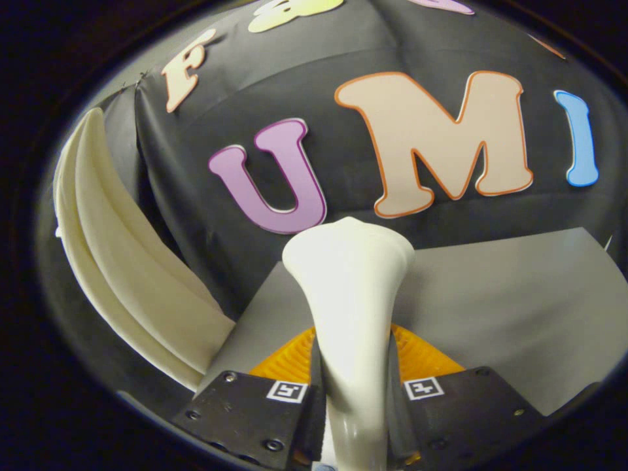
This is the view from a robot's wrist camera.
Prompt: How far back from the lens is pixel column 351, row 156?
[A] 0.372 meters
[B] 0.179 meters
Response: A

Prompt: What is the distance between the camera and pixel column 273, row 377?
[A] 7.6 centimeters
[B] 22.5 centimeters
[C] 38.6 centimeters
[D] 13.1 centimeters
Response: A

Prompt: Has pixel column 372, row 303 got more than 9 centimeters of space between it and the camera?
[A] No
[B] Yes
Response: B

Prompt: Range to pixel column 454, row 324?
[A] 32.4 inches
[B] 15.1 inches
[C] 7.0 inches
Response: C

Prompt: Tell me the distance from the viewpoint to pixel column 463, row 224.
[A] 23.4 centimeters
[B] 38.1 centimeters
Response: B

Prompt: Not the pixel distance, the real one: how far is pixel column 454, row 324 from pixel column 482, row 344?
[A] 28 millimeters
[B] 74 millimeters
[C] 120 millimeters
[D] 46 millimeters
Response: D

